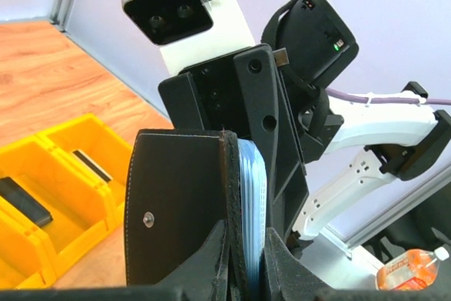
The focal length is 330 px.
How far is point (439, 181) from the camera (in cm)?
82.2
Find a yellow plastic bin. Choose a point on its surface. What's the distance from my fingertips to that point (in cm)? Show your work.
Where the fingertips would meet: at (250, 229), depth ≈ 14.9 cm
Yellow plastic bin: at (73, 198), depth ≈ 51.6 cm
Ahead = object depth - fingertip depth = 51.6 - 14.9 = 36.7 cm
Right of the fingertips ≈ -27.9 cm
Down from the fingertips ≈ -0.3 cm
Total distance = sqrt(ahead^2 + right^2 + down^2) = sqrt(36.7^2 + (-27.9)^2 + (-0.3)^2) = 46.1 cm
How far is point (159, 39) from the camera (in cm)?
19.6
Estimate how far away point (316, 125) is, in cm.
32.9
